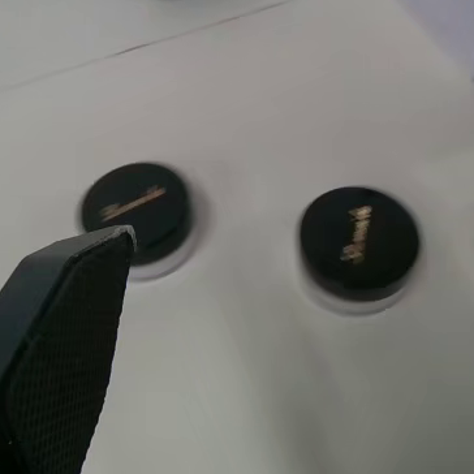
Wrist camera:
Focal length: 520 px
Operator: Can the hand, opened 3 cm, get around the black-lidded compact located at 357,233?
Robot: Nope.
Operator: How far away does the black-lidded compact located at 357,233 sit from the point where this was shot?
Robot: About 21.8 cm.
